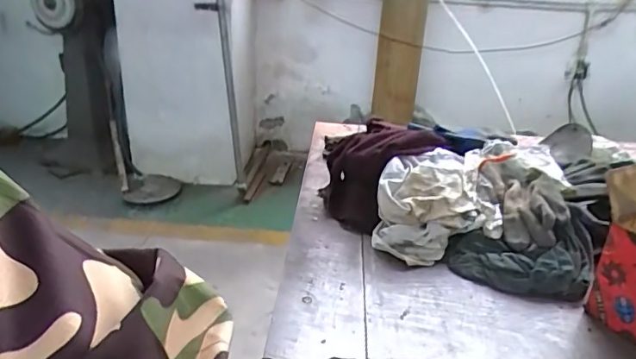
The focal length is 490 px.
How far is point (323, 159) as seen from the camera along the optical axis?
94.8 centimetres

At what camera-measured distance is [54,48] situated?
2018 mm

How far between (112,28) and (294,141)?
3.010 ft

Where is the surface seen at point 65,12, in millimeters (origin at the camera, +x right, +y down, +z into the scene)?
(-970, -642, 1899)

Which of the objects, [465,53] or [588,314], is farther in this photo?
[465,53]

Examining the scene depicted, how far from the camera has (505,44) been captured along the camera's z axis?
7.784ft

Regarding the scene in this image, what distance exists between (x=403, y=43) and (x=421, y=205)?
1.36 m

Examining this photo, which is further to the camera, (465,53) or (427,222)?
(465,53)

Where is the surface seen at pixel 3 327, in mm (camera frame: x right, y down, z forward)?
(-128, 60, 200)

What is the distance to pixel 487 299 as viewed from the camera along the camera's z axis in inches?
23.87

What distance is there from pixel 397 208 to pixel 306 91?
160.7 centimetres

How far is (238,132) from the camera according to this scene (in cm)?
190.2

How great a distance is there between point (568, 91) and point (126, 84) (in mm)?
2189

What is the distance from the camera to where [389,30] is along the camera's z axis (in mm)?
1938

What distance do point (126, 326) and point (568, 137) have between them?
0.85 meters

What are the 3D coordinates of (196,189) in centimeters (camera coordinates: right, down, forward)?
(-51.0, 4.2, 207.7)

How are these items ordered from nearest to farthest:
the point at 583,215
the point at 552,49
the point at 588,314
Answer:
1. the point at 588,314
2. the point at 583,215
3. the point at 552,49

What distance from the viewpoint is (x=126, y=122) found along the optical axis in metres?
2.06

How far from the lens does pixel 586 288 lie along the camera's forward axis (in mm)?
616

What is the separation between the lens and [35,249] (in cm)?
22.0

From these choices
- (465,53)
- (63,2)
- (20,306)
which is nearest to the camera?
(20,306)

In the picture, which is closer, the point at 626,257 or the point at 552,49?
the point at 626,257

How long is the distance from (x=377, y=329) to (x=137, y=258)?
0.34m
